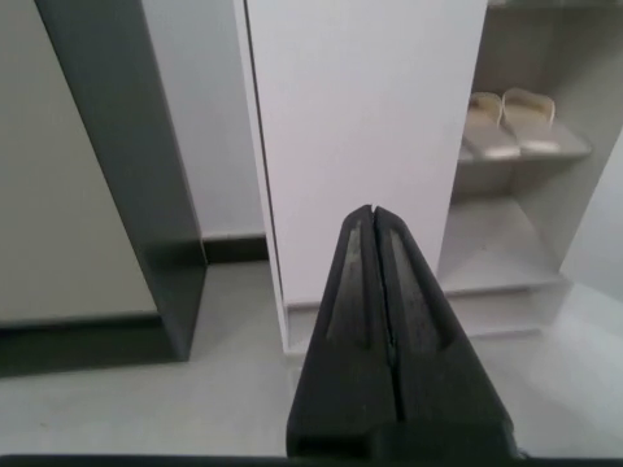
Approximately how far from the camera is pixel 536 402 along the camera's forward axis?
0.653 m

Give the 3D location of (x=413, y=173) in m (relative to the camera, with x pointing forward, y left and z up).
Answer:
(0.539, -0.132, 0.078)

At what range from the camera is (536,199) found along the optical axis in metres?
0.750

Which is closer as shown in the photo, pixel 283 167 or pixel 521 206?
pixel 283 167

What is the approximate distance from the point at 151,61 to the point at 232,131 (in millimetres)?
171

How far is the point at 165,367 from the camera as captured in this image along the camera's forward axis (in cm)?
74.1

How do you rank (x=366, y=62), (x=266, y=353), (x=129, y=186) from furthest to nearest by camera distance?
(x=266, y=353), (x=129, y=186), (x=366, y=62)

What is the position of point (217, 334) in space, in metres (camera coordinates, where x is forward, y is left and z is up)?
(0.794, 0.174, -0.188)

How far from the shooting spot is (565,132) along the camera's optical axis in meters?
0.624

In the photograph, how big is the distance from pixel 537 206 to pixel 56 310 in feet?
2.689

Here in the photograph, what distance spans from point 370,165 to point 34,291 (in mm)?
508

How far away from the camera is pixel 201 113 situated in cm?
75.6

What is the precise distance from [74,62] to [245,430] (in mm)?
550

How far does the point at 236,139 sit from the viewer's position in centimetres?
78.7

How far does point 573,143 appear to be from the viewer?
0.605 metres

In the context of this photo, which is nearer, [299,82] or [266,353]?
[299,82]

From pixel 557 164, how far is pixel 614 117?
144 mm

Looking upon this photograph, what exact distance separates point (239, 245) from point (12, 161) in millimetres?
480

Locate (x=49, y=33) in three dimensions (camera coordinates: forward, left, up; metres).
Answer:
(0.425, 0.254, 0.195)

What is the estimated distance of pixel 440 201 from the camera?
1.857 feet

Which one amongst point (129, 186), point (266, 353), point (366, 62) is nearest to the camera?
point (366, 62)

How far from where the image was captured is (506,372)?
69.3 centimetres

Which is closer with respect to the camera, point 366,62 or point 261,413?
point 366,62
